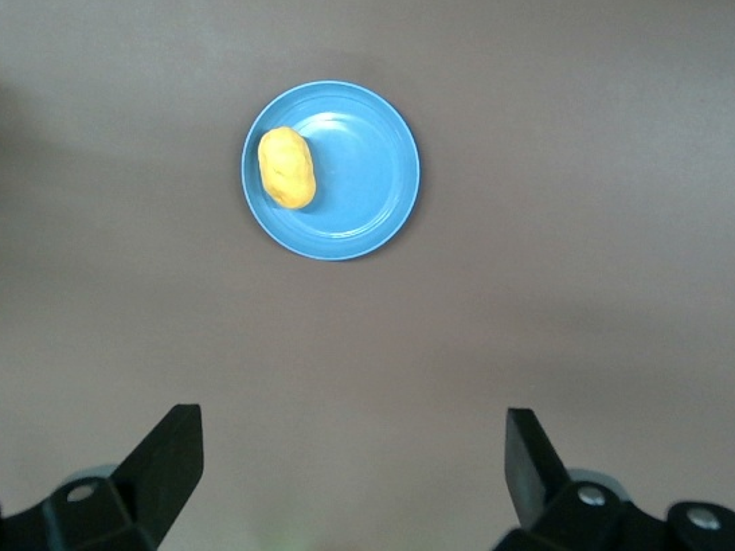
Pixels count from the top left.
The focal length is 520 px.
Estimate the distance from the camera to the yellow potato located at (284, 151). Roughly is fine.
54 cm
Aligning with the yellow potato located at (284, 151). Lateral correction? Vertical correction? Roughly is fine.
left 10 cm, then up 10 cm
